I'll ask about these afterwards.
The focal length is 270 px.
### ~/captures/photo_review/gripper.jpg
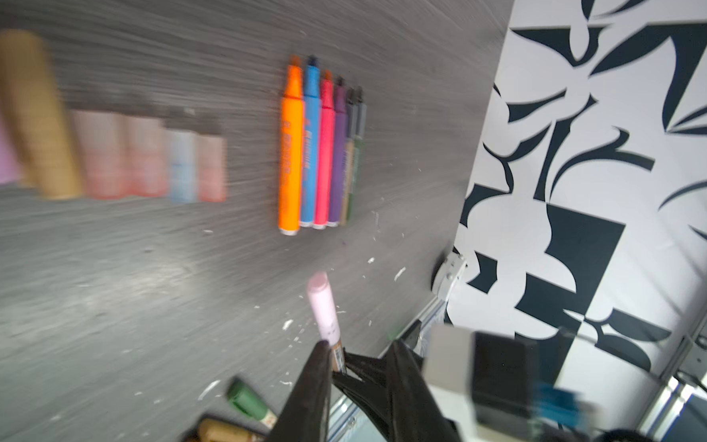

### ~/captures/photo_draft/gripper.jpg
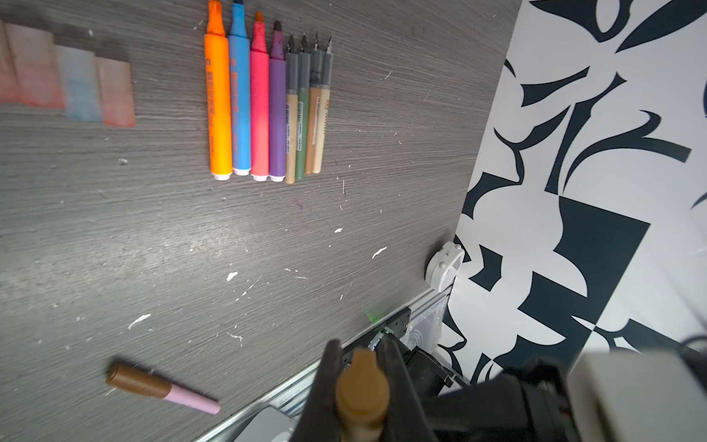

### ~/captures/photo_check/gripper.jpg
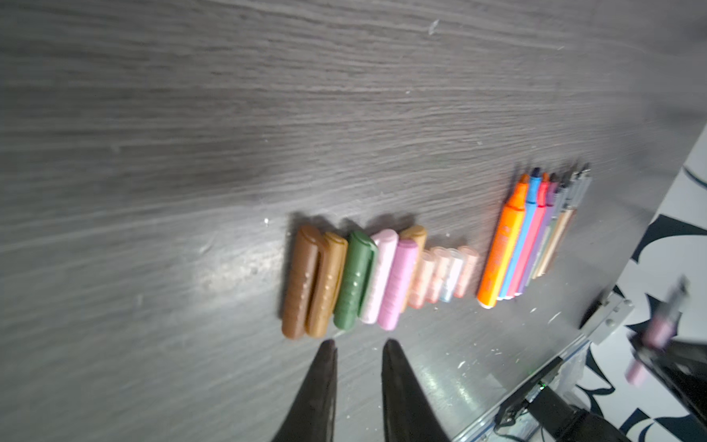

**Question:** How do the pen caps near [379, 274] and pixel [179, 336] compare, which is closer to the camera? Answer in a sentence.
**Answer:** Out of the pen caps near [379, 274] and pixel [179, 336], closest to the camera is pixel [179, 336].

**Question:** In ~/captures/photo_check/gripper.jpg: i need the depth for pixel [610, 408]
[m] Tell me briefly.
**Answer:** The estimated depth of pixel [610, 408] from the camera is 0.708m.

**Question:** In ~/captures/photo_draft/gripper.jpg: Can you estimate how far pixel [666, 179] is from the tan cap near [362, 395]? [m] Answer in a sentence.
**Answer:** In the real scene, the tan cap near [362, 395] and pixel [666, 179] are separated by 0.635m, point to point.

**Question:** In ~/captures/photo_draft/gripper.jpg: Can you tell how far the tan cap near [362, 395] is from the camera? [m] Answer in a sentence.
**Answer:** From where the picture was taken, the tan cap near [362, 395] is about 0.063m away.

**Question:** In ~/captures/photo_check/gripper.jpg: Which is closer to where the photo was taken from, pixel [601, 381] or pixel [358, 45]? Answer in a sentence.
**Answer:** Comparing how far pixel [601, 381] and pixel [358, 45] are from the camera, the nearer is pixel [358, 45].

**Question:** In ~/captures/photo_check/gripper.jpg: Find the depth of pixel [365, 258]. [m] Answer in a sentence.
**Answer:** From where the picture was taken, pixel [365, 258] is about 0.144m away.

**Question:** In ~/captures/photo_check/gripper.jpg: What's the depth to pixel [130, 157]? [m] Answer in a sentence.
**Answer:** The distance between the camera and pixel [130, 157] comes out to 0.088m.

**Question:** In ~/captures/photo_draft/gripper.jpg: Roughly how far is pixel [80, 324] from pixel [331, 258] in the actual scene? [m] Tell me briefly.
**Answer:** Measured in 3D, the distance from pixel [80, 324] to pixel [331, 258] is 0.241m.

